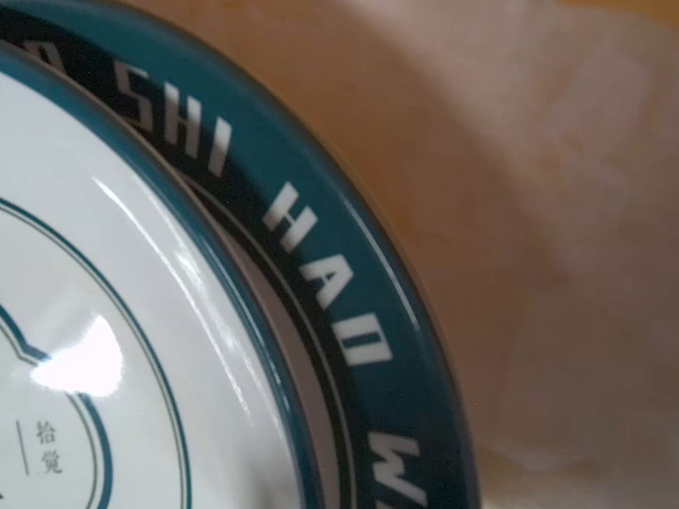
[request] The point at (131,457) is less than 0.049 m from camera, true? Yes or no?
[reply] no
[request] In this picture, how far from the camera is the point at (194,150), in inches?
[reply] approximately 3.8 in
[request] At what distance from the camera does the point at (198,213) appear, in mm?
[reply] approximately 87 mm
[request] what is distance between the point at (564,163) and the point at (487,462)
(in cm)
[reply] approximately 6.0 cm
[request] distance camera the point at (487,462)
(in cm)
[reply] approximately 11.2 cm
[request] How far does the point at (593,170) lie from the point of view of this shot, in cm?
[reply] approximately 10.1 cm
